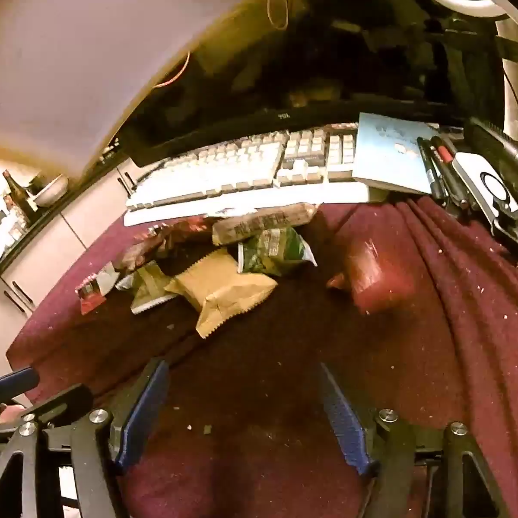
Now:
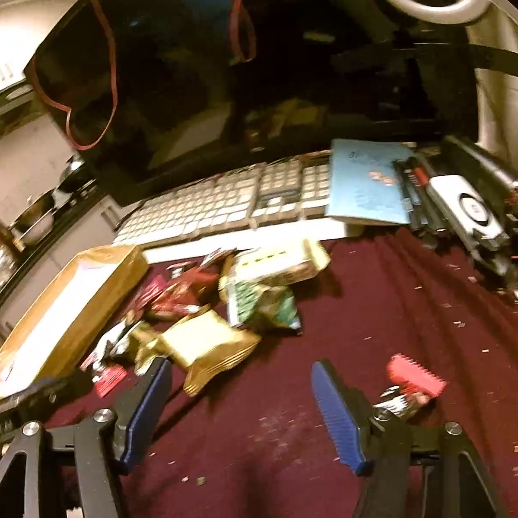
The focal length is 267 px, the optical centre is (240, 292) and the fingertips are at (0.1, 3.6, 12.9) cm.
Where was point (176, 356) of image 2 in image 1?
[187, 296]
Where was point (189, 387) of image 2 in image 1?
[201, 327]
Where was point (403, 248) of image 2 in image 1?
[426, 215]
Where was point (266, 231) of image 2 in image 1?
[290, 190]
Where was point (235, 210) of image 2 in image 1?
[259, 170]
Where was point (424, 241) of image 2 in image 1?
[446, 210]
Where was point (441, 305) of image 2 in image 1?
[462, 269]
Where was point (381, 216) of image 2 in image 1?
[406, 184]
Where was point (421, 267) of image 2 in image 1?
[443, 234]
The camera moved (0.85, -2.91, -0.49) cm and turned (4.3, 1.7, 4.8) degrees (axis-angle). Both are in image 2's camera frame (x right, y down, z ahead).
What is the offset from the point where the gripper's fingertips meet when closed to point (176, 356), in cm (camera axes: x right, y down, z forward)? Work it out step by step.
Same point in image 1: (187, 296)
Lens distortion: too large to triangulate
Depth by eye: about 19.9 cm
Right of the camera: about -4.9 cm
Down from the camera: about 4.9 cm
Offset = (right, down, depth) - fingertips = (-4.9, 4.9, 19.9) - (0.1, 3.6, 12.9) = (-5.0, 1.3, 7.0) cm
Between the fingers? no
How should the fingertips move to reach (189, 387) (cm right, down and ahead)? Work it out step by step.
Same point in image 1: (201, 327)
Lens distortion: too large to triangulate
Depth by eye: about 17.6 cm
Right of the camera: about -3.6 cm
Down from the camera: about 6.6 cm
Offset = (right, down, depth) - fingertips = (-3.6, 6.6, 17.6) - (0.1, 3.6, 12.9) = (-3.7, 3.0, 4.7) cm
Between the fingers? no
